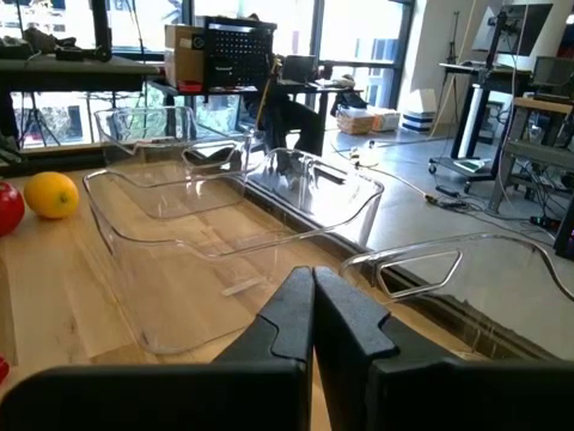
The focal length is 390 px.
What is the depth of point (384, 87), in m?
5.66
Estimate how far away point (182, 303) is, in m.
0.36
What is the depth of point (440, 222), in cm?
286.3
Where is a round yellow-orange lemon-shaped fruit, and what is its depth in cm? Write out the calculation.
Location: (50, 192)
Endpoints: (51, 172), (51, 218)
Size in the image = 218 − 172 = 46 px
Physical size ≈ 5.8 cm
Distance = focal length × physical size / size in the image = 390 × 5.8 / 46 = 49.2 cm
